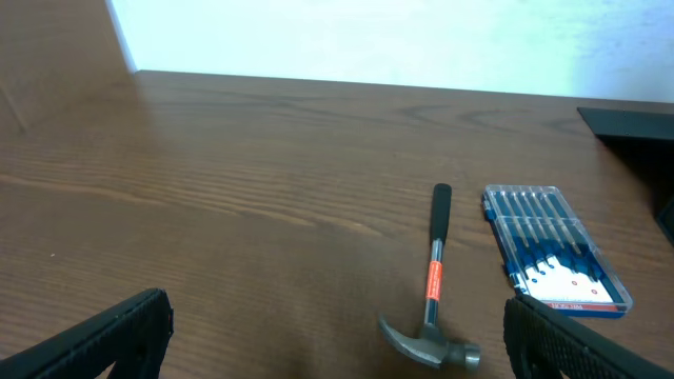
the hammer alignment move from the gripper axis (m):
right 0.06, down 0.11
the hammer depth value (m):
0.21
